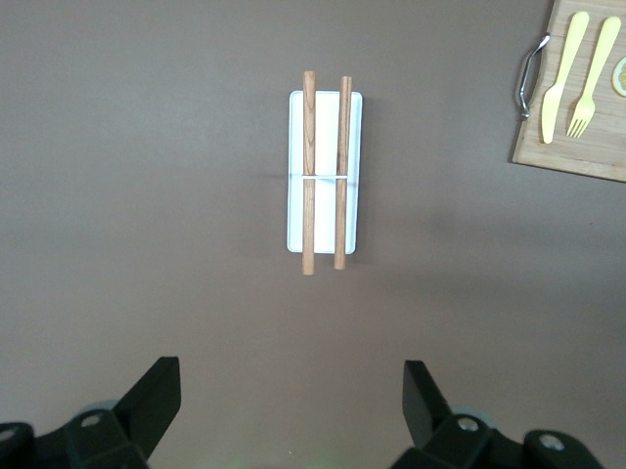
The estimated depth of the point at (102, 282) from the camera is 0.622 meters.
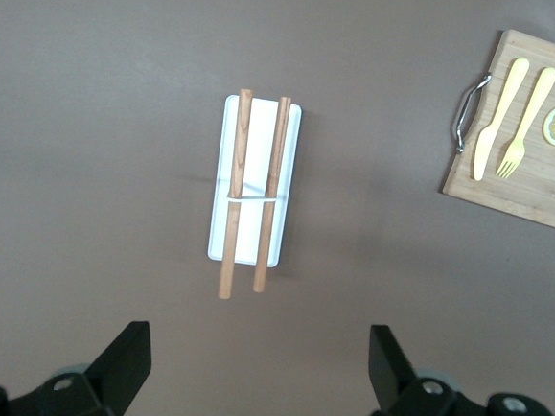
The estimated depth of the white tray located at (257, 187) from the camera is 0.544 meters.
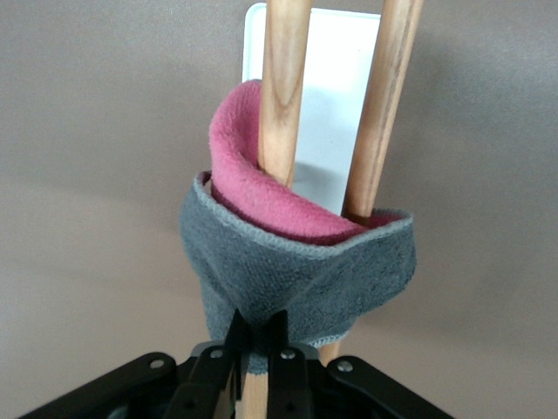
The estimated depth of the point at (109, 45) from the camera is 0.238 meters.
